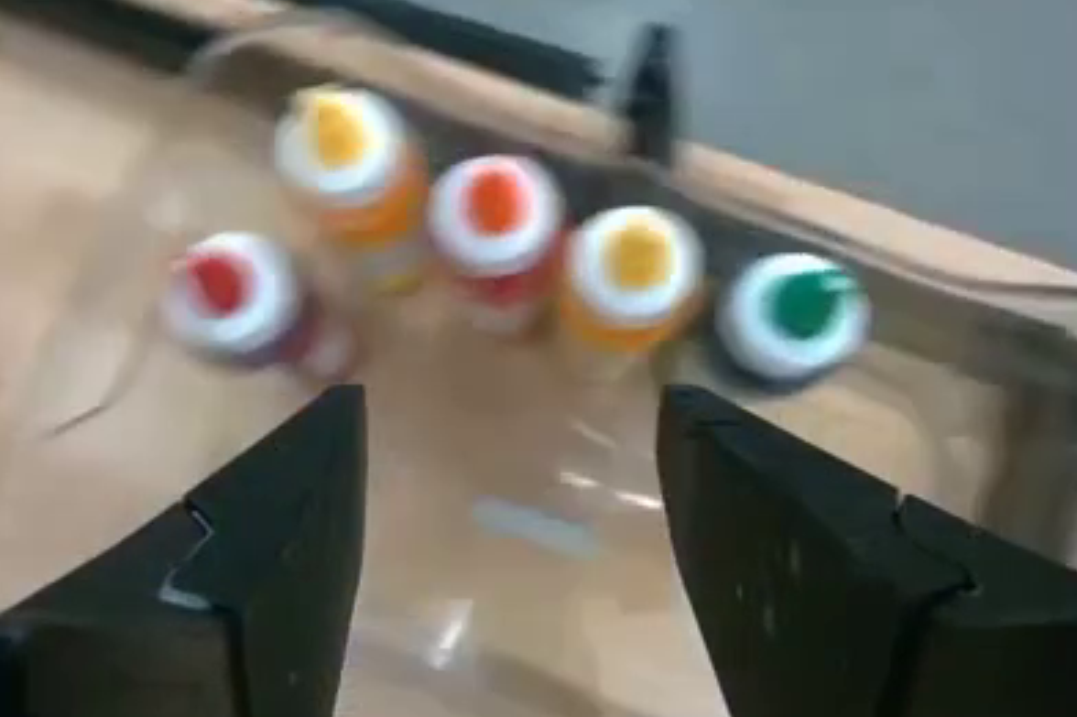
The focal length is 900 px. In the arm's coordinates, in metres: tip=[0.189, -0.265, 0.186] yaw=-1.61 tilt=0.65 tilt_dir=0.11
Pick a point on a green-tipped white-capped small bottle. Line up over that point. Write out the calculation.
Green-tipped white-capped small bottle: at (789, 311)
Going straight down, the gripper lands at: (543, 502)
Offset right in the picture: about 0.057 m
Offset up in the picture: about 0.037 m
Picture right, in the arm's axes = (cos(yaw), sin(yaw)) = (cos(-1.61), sin(-1.61)) = (-0.039, -0.999)
Picture up, in the arm's axes = (-sin(yaw), cos(yaw)) = (0.999, -0.039)
Move = offset right * picture right + offset up * picture up = 0.057 * (-0.039, -0.999) + 0.037 * (0.999, -0.039) = (0.035, -0.058) m
Goal = tip + move = (0.189, -0.265) + (0.035, -0.058) = (0.224, -0.323) m
Length of the move = sqrt(0.035^2 + (-0.058)^2) = 0.068 m
Lined up before the move (within 0.02 m)? 0.068 >= 0.02, so no
